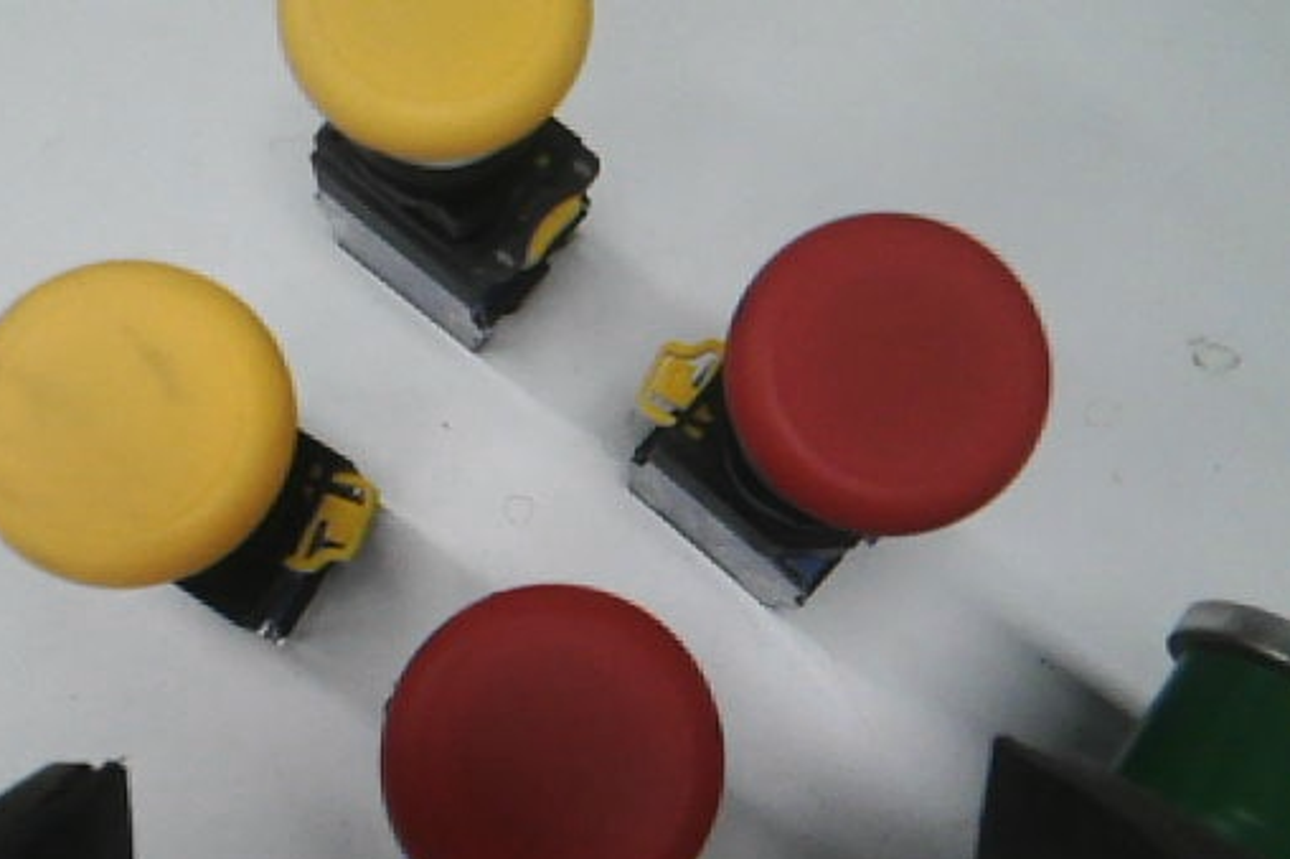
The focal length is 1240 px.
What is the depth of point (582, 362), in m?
0.223
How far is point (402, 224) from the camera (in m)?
0.190
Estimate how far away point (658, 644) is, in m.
0.141
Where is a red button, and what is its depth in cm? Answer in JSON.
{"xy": [549, 723], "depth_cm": 13.8}
